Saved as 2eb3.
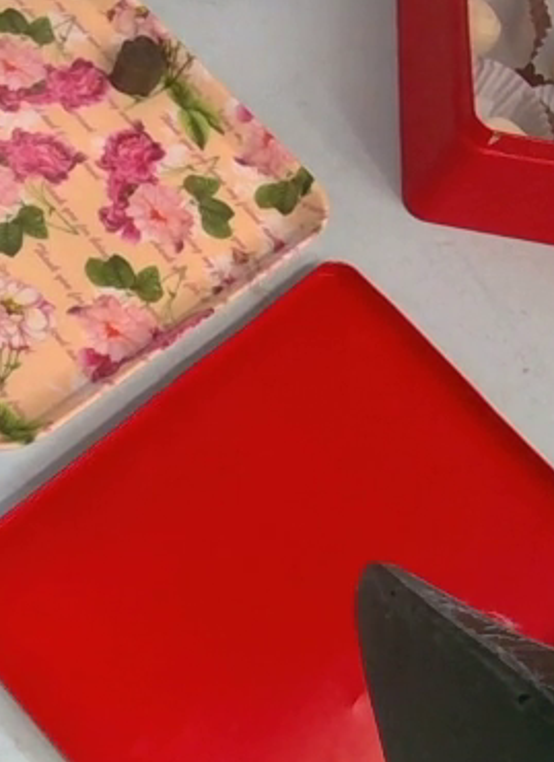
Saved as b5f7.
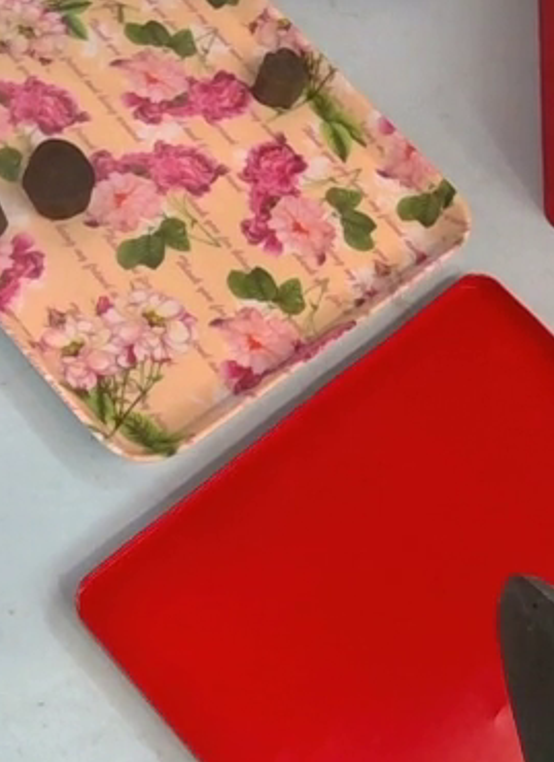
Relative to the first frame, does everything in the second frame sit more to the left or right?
Right
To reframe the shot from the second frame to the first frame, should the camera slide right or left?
Right
